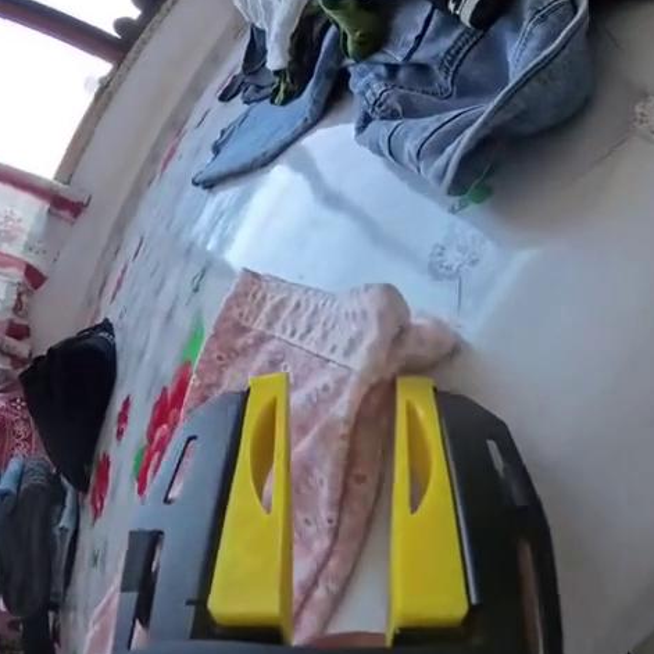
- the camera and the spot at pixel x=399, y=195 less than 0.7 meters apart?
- yep
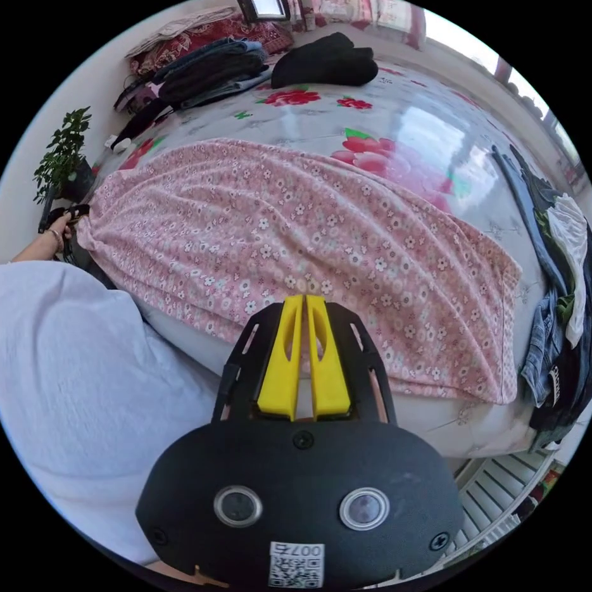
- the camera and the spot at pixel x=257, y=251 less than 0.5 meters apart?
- yep
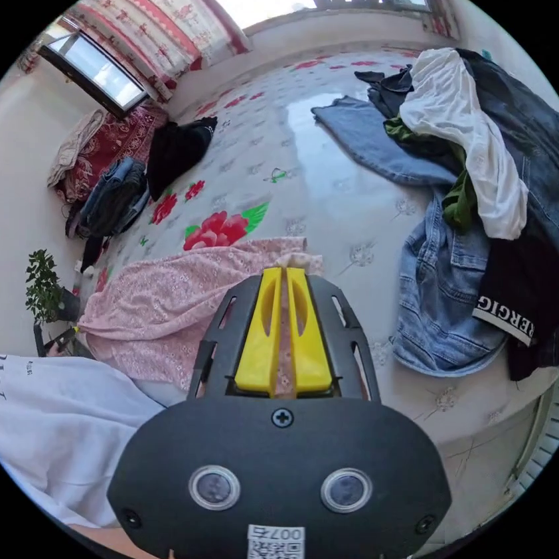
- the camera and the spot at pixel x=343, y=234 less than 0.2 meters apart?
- nope
